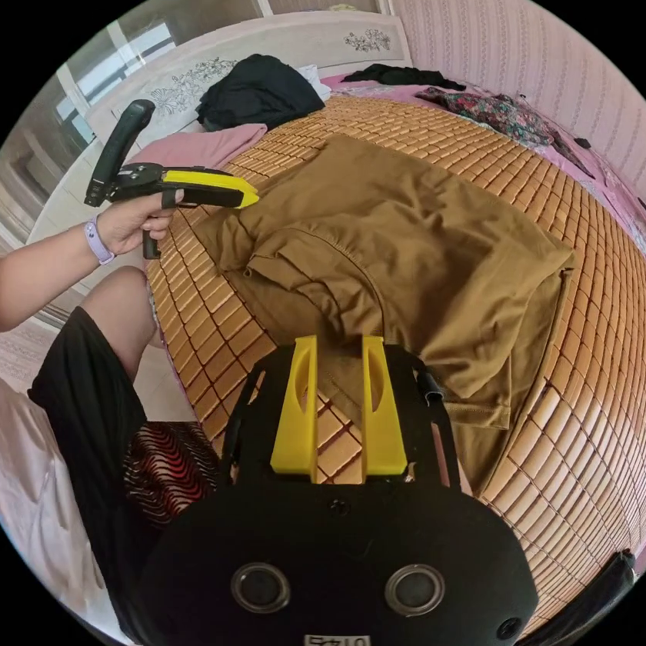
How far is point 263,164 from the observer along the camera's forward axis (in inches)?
14.04

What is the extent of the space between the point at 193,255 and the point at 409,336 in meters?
0.306

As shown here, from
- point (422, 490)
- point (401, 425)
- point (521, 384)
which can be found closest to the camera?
point (422, 490)

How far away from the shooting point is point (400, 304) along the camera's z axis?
18.2 cm

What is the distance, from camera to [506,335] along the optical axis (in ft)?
0.469

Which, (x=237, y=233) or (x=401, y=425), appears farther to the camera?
(x=237, y=233)

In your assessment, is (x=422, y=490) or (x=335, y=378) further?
(x=335, y=378)

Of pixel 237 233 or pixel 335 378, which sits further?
pixel 237 233

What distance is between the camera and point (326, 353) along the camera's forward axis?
0.590 ft

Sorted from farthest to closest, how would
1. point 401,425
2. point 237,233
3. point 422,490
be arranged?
point 237,233, point 401,425, point 422,490

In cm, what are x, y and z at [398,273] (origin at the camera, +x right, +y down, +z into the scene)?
(7.1, -4.7, 19.4)

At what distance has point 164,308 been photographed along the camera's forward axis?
262mm

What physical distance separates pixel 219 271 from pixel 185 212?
0.838ft

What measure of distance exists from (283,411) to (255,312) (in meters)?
0.152

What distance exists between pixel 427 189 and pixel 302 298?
0.223 metres

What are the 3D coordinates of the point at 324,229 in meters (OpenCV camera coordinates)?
(0.001, -0.103, 0.227)

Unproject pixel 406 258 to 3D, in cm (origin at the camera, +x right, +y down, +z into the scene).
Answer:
(8.1, -6.4, 19.9)

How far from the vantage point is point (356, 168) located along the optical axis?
0.919 ft

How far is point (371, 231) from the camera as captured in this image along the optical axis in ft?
0.722

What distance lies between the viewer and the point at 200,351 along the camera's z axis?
21.2cm

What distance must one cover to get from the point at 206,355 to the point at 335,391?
0.460 feet

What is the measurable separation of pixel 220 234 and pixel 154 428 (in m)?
0.380

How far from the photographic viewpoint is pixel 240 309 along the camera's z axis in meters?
0.218
